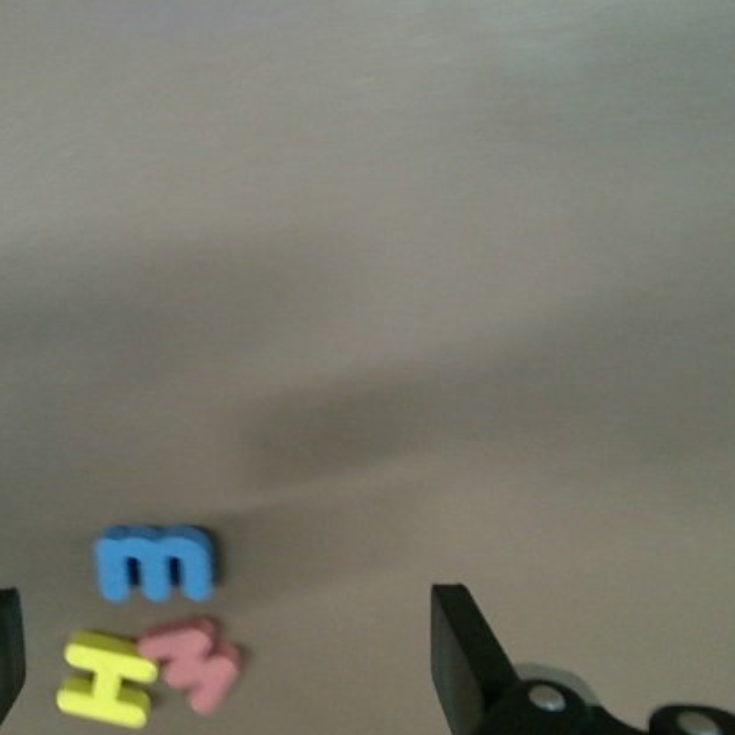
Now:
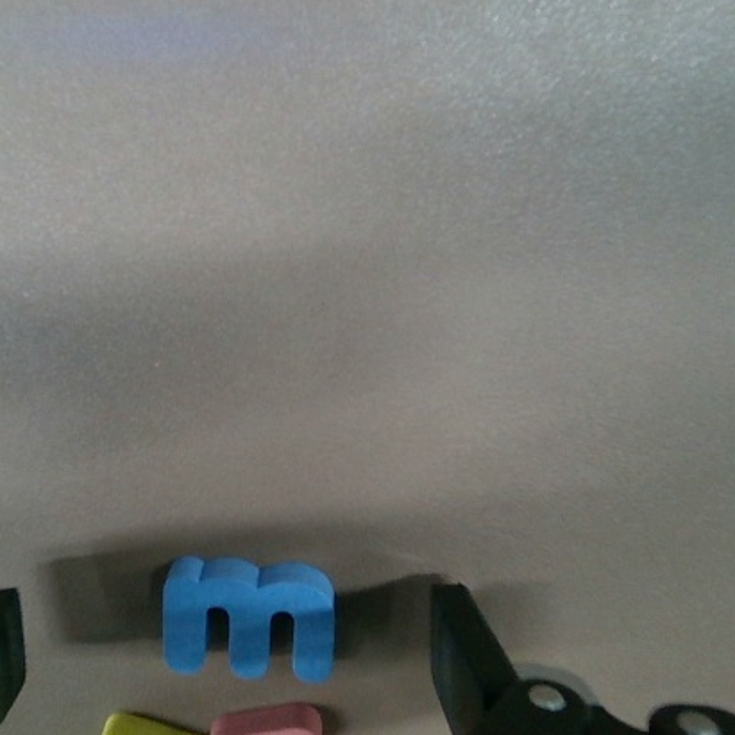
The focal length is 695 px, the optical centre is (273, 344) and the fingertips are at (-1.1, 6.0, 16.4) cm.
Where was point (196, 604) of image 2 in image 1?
[118, 556]
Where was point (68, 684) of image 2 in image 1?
[41, 613]
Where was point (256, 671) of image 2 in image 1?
[164, 598]
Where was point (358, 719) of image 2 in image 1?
[238, 621]
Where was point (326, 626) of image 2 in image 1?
[205, 565]
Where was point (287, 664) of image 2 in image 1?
[182, 592]
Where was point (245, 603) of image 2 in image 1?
[149, 553]
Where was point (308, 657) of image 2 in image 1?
[196, 585]
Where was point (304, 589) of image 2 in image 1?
[188, 542]
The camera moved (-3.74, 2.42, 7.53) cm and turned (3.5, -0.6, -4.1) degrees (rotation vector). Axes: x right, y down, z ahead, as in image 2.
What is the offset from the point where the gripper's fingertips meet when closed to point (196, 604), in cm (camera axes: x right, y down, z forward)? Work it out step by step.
Same point in image 1: (118, 556)
Lens distortion: small
Corrected for the turn = (118, 556) rotated by (-3.5, 0.6, 4.1) degrees = (106, 591)
Disparity in x = 106 - 196 = -90 px
Pixels from centre = 106 - 273 = -167 px
Depth = (focal length · move right - pixels from centre · move ahead) / disparity = (695 · (-3.74) - (-167) · 7.53) / (-90) = (-2599.3 - (-1257.51)) / (-90) = -1341.79 / (-90) = 14.9 cm
Right of the camera = (x - centre x) · depth / focal length = (196 - 273) · 14.9 / 695 = -1.7 cm
Down from the camera = (y - centre y) · depth / focal length = (604 - 344) · 14.9 / 695 = 5.6 cm
Offset = (right, down, depth) - fingertips = (-1.7, 5.6, 14.9) - (-1.1, 6.0, 16.4) = (-0.6, -0.4, -1.5) cm
Is that point where the fingertips would close? yes
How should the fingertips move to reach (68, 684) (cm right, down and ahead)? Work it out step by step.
Same point in image 1: (41, 613)
Lens distortion: small
Corrected for the turn = (41, 613) rotated by (-3.5, 0.6, 4.1) degrees = (23, 644)
Disparity in x = 23 - 68 = -45 px
Pixels from centre = 23 - 273 = -250 px
Depth = (focal length · move right - pixels from centre · move ahead) / disparity = (695 · (-3.74) - (-250) · 7.53) / (-45) = (-2599.3 - (-1882.5)) / (-45) = -716.8 / (-45) = 15.9 cm
Right of the camera = (x - centre x) · depth / focal length = (68 - 273) · 15.9 / 695 = -4.7 cm
Down from the camera = (y - centre y) · depth / focal length = (684 - 344) · 15.9 / 695 = 7.8 cm
Offset = (right, down, depth) - fingertips = (-4.7, 7.8, 15.9) - (-1.1, 6.0, 16.4) = (-3.6, 1.8, -0.5) cm
Is that point where the fingertips would close? no
